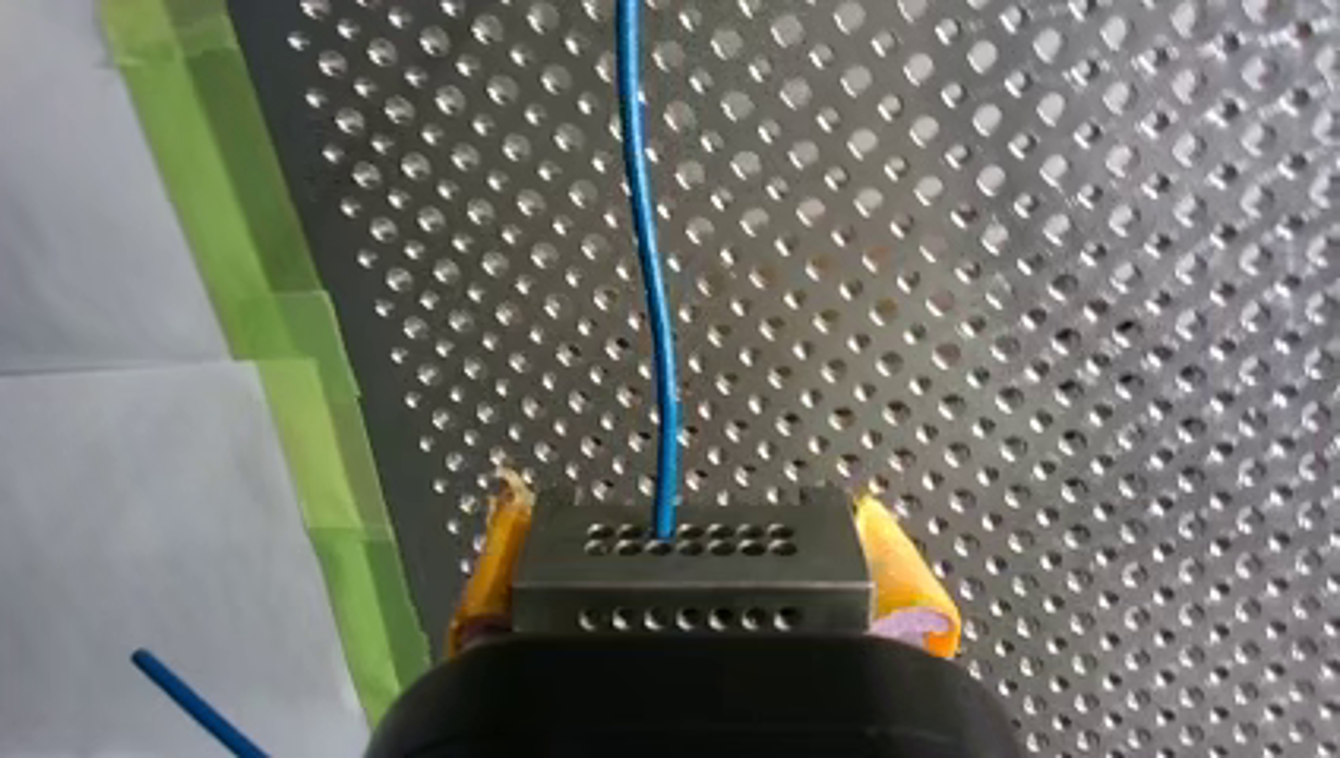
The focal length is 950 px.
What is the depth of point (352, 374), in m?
0.390
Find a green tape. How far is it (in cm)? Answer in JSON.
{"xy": [175, 42], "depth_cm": 34.8}
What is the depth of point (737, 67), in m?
0.318
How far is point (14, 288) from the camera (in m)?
0.404
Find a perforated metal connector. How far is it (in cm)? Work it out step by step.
Location: (756, 573)
Edges: (522, 564), (863, 560)
Apparent span = √((863 − 522)² + (564 − 560)²) = 341 px
Real span ≈ 3.9 cm
Distance = focal length × real span / apparent span = 950 × 3.9 / 341 = 10.9 cm
